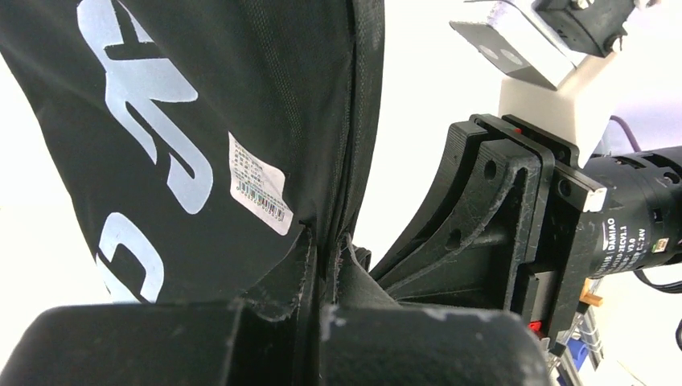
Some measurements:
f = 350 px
<question>Is the spot at <452, 358> or the spot at <22, 227> the nearer one?</question>
<answer>The spot at <452, 358></answer>
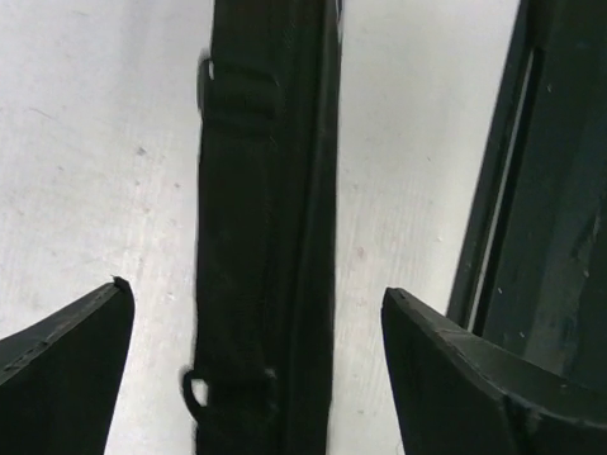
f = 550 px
<question>Is the spot at <8, 340> or the spot at <586, 24> the nearer one?</question>
<answer>The spot at <8, 340></answer>
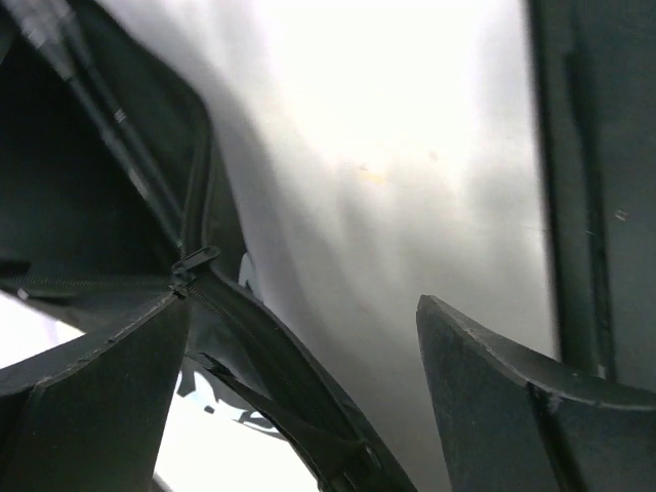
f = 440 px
<question>Is the spot at <467, 79> or the spot at <279, 39> the nearer one?</question>
<answer>The spot at <467, 79></answer>
